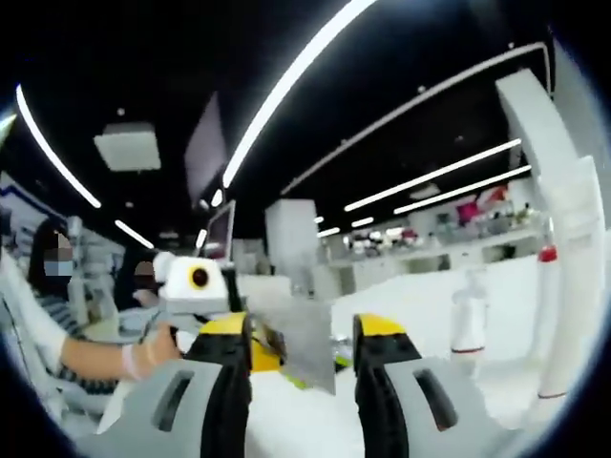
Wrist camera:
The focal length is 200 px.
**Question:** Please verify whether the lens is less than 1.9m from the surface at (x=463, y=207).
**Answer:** No.

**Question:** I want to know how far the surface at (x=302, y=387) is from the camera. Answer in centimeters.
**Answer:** 20.0cm.

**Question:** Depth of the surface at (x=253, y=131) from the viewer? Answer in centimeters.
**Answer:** 230.8cm.

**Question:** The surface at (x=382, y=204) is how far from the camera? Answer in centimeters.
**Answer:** 523.2cm.

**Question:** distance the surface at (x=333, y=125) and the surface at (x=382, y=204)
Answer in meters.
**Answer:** 3.089m.

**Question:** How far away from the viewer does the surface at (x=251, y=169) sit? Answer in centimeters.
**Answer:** 387.2cm.

